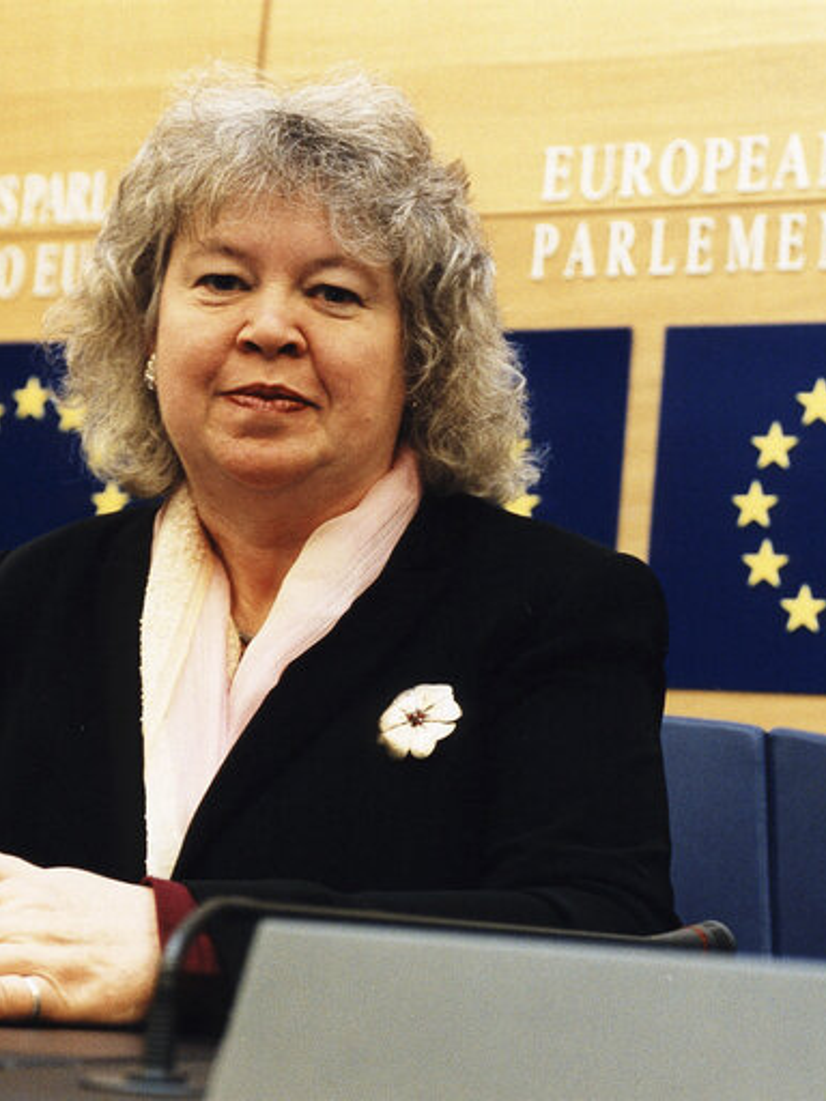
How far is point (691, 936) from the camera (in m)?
1.424
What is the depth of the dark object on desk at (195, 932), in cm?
82.5
